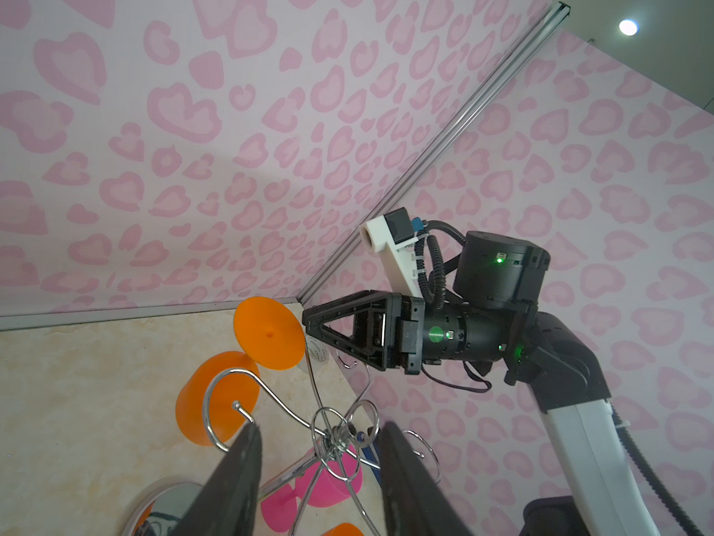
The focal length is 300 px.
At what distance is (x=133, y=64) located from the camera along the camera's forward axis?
0.305m

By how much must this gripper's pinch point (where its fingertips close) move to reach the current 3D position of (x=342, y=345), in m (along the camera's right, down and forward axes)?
(-0.003, 0.018, 0.193)

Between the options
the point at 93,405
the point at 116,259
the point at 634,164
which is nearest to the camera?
the point at 93,405

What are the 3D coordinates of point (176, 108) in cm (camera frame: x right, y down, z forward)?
(-23.7, -19.6, 36.5)

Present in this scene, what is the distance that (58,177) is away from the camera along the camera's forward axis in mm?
323

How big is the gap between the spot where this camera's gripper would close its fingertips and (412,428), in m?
0.874

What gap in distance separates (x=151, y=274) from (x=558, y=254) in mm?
868

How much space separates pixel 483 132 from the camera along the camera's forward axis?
0.809m

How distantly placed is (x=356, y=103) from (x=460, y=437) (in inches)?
30.96

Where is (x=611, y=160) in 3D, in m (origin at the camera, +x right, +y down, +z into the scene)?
(0.528, -0.212, 0.709)

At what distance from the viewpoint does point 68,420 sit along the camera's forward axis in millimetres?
362

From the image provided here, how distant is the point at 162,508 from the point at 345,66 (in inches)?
26.35

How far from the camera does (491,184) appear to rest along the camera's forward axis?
80.3cm

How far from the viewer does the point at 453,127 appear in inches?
32.18

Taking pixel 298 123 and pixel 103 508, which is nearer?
pixel 103 508

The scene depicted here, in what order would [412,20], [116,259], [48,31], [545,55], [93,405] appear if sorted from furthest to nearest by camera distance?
[545,55] > [412,20] > [116,259] > [93,405] > [48,31]

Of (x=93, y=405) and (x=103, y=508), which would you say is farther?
(x=93, y=405)

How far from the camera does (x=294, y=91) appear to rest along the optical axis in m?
0.466

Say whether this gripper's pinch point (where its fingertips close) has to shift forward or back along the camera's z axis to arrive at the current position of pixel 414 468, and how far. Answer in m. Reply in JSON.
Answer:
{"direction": "back", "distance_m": 0.019}

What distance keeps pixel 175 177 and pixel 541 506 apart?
66.8cm

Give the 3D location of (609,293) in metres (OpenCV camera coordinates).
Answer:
(0.522, 0.050, 0.706)

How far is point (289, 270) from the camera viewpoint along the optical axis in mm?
857

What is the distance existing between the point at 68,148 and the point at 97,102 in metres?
0.063

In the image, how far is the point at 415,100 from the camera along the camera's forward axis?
67.3 centimetres

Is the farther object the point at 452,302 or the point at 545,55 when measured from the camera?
the point at 545,55

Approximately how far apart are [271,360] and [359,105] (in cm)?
49.3

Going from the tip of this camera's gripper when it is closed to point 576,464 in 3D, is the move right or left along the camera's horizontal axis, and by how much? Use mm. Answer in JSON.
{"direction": "right", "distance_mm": 219}
